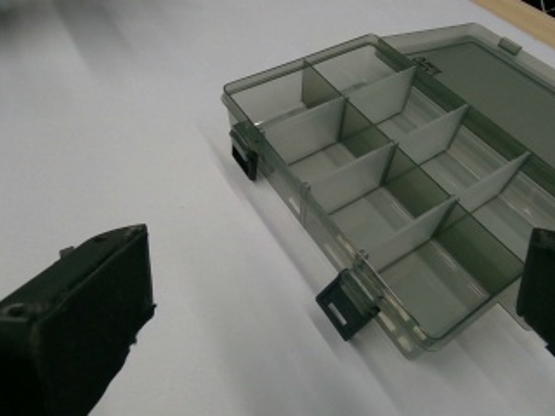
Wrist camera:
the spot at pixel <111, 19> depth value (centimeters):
37.8
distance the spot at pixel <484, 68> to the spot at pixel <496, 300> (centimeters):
23.6
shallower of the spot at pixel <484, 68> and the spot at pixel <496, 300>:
spot at pixel <496, 300>
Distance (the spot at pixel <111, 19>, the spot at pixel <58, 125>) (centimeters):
15.2
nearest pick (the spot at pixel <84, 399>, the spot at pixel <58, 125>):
spot at pixel <84, 399>
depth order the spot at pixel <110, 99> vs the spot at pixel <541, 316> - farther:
spot at pixel <110, 99>
